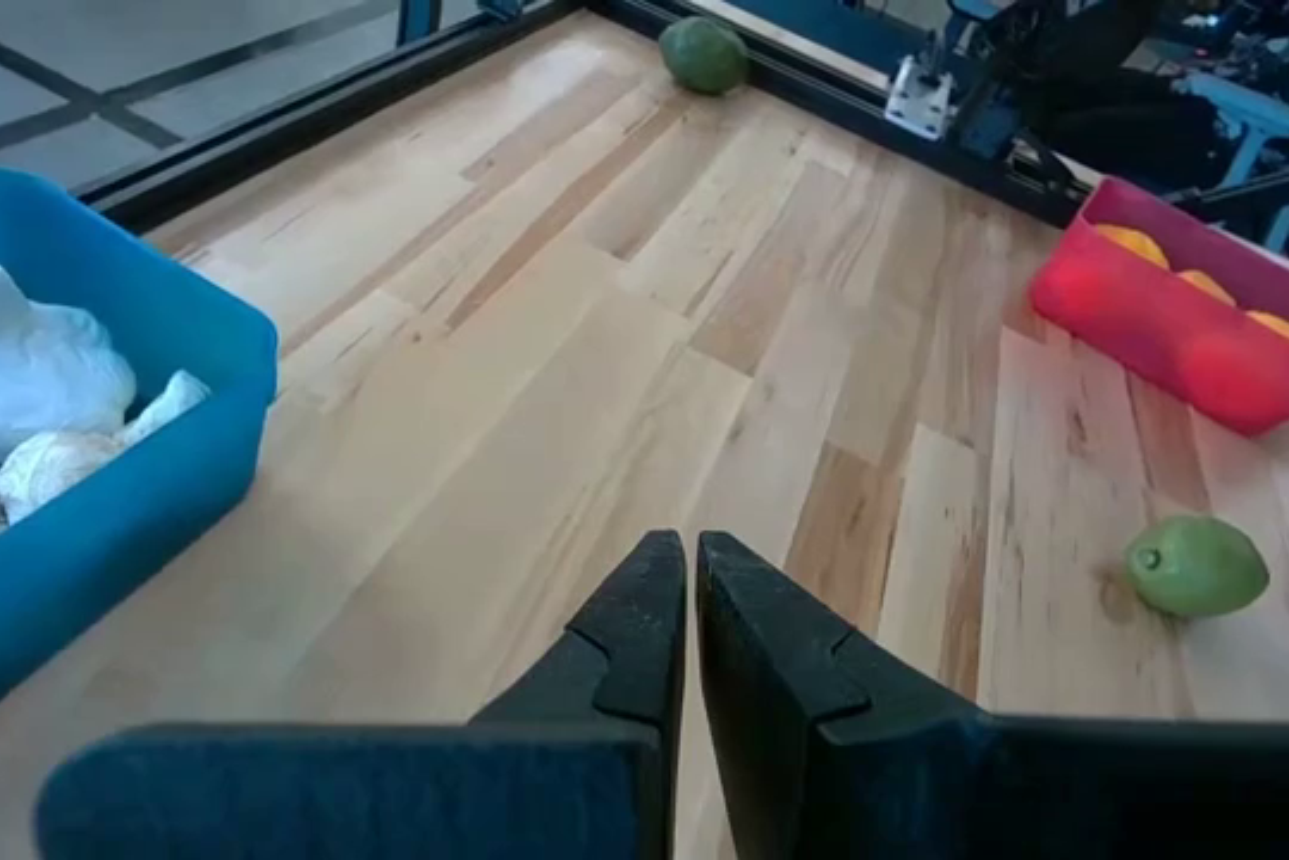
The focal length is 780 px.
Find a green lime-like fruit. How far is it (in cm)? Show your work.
Location: (1197, 564)
Endpoints: (1198, 517), (1198, 615)
Size in pixels = 615 - 517 = 98 px
Real size ~ 4.4 cm
Distance = focal length * real size / size in pixels = 780 * 4.4 / 98 = 35.0 cm
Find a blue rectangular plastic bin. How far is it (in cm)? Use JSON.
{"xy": [13, 588], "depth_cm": 18.8}
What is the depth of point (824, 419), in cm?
39.2
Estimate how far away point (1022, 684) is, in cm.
31.4
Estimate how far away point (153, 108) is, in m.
1.887
